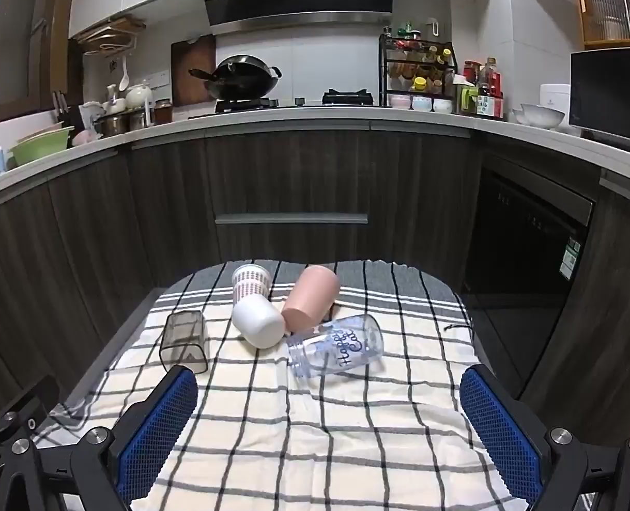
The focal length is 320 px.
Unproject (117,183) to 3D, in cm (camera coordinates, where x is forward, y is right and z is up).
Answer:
(109.1, -80.4, 30.4)

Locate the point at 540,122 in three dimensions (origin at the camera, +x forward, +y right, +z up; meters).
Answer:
(0.744, 0.690, 0.430)

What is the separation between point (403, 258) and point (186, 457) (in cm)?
107.8

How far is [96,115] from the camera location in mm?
1374

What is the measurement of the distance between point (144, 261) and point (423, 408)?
4.434 feet

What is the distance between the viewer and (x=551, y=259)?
585 mm

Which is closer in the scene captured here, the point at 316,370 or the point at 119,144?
the point at 316,370

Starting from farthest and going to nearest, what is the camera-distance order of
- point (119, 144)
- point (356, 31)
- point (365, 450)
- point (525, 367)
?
point (356, 31)
point (119, 144)
point (525, 367)
point (365, 450)

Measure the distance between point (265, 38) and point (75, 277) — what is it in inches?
55.77

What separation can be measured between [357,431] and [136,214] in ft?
4.288

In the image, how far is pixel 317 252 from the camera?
48.99 inches

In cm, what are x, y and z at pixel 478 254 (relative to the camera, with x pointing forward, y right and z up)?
(104.2, 59.0, 1.2)

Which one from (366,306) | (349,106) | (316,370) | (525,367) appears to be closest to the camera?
(316,370)

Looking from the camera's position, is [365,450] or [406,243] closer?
[365,450]

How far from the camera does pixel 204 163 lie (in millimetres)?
1125

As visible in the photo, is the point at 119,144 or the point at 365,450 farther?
the point at 119,144

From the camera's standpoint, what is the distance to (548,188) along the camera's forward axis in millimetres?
589

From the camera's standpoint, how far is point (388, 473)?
27.1 centimetres

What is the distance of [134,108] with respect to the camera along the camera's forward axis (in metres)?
1.395

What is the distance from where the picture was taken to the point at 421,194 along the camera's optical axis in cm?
110.2

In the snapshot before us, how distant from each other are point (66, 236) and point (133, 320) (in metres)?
0.535

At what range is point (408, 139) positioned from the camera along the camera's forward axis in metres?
1.020

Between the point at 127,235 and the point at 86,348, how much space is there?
507mm
